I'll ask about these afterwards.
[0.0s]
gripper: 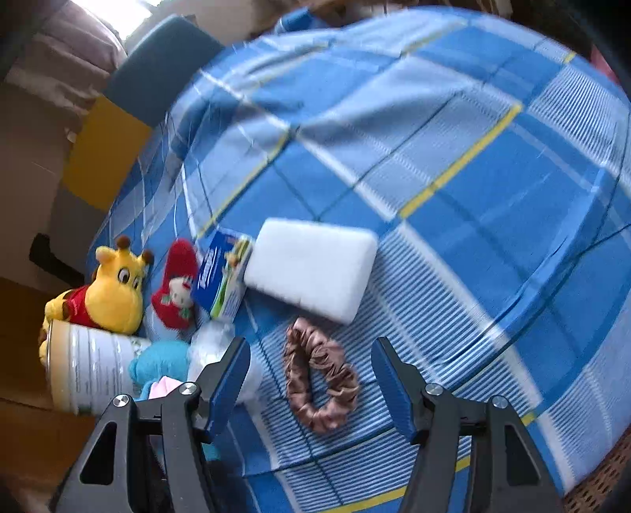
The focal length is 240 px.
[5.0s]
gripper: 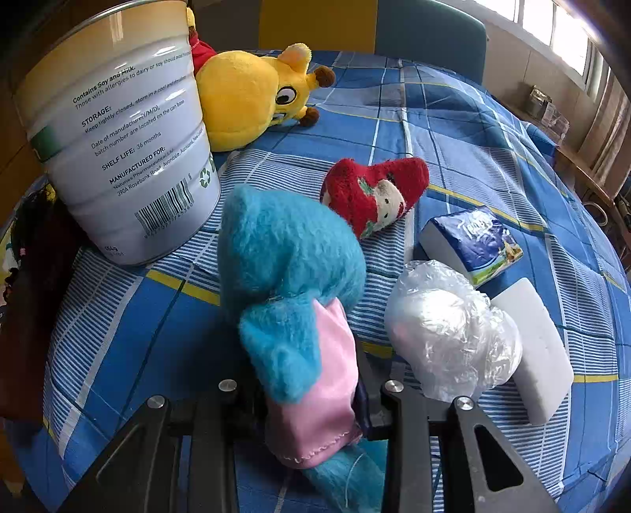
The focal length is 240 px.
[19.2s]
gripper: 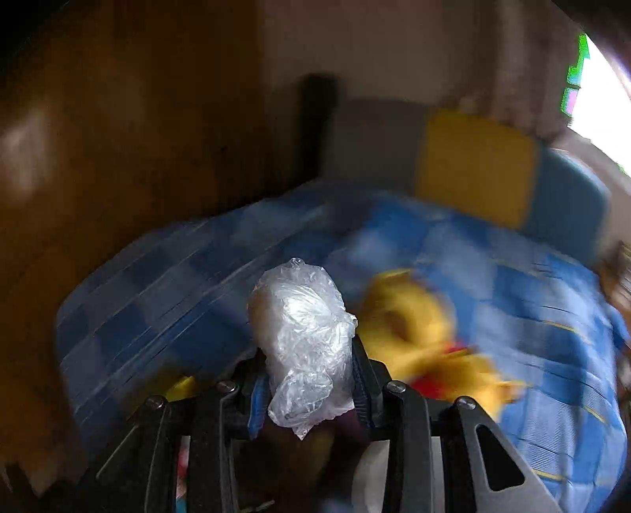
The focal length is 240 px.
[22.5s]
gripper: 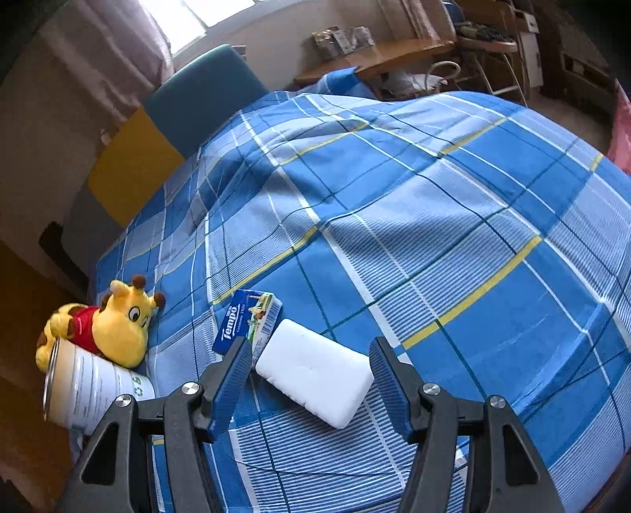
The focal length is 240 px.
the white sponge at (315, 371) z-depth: 18 centimetres
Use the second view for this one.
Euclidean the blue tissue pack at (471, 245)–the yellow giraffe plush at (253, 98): 20 centimetres
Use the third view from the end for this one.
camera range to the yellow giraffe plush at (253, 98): 16 centimetres
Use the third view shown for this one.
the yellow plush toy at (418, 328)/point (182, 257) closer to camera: The yellow plush toy at (418, 328)
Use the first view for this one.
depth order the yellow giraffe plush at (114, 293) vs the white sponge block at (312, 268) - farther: The yellow giraffe plush
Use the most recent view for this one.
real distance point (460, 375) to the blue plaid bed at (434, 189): 19 centimetres
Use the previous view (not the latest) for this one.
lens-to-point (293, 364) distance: 9 centimetres
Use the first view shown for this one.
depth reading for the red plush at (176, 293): 23 centimetres
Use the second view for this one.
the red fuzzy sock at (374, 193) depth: 14 centimetres
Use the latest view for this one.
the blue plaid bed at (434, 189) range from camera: 22 centimetres
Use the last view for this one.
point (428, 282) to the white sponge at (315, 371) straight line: 12 centimetres
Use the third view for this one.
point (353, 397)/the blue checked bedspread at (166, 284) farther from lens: The blue checked bedspread at (166, 284)
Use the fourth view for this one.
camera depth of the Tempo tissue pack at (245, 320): 23 centimetres
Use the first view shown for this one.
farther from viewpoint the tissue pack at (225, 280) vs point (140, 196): Point (140, 196)
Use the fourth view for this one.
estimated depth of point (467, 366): 14 centimetres
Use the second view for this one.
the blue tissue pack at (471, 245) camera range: 13 centimetres
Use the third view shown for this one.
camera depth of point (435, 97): 66 centimetres
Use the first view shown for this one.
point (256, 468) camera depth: 15 centimetres
